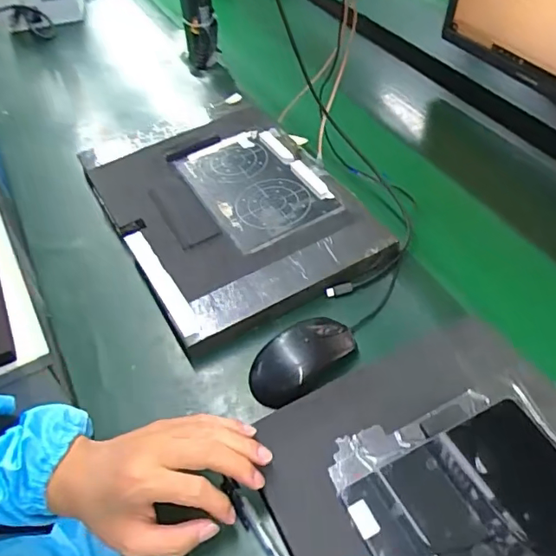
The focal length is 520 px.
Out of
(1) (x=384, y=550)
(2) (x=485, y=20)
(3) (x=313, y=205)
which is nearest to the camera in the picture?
(1) (x=384, y=550)

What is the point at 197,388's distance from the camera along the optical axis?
0.50 metres

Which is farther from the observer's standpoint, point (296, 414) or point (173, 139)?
point (173, 139)

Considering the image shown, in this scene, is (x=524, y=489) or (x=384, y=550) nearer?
(x=384, y=550)

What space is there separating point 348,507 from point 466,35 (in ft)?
2.42

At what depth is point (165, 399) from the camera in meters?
0.49

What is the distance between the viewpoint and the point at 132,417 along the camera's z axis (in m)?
0.48

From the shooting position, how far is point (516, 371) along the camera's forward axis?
45.1 centimetres

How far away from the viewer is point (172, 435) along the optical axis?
0.40 meters

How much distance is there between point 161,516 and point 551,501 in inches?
25.62

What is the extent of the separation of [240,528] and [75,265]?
352 mm

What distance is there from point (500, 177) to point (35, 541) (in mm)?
768

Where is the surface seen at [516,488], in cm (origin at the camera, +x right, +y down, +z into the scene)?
(37.0, 32.7, 80.3)

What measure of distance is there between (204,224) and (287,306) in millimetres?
143

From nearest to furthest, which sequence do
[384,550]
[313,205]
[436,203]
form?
1. [384,550]
2. [313,205]
3. [436,203]

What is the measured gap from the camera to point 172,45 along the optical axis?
3.005 ft

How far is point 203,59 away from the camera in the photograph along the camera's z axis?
0.86 meters

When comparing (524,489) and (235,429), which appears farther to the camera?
(524,489)

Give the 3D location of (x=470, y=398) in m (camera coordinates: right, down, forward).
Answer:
(0.166, 0.104, 0.446)

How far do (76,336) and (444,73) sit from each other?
0.76 metres

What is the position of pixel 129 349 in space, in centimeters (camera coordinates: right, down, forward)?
(-15.0, 7.2, 52.3)

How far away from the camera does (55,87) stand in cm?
87.9

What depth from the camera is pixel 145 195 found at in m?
0.62
